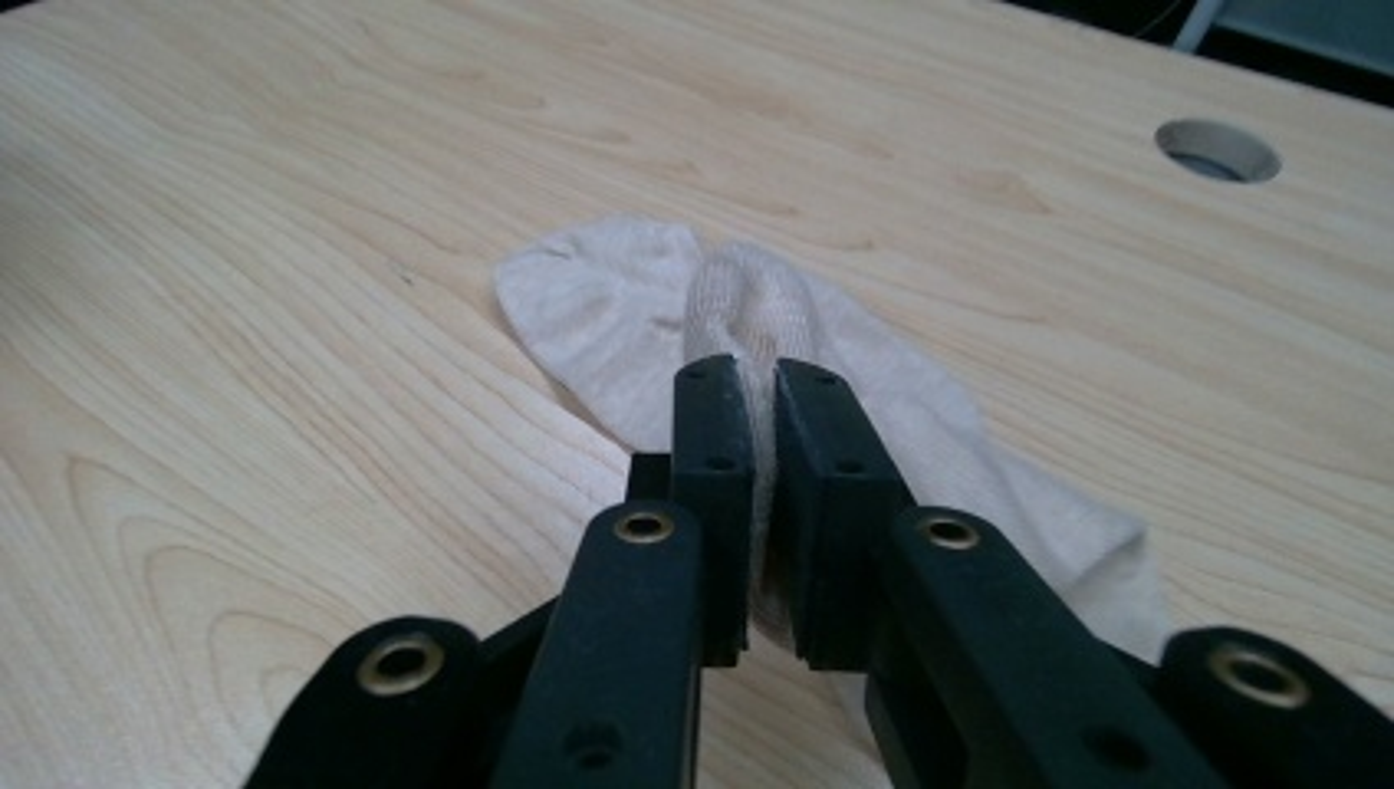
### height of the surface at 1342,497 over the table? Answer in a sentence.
It's 0.0 in up.

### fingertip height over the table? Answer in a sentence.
I'd estimate 3.2 in.

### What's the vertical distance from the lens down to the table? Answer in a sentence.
The camera is at 6.8 in.

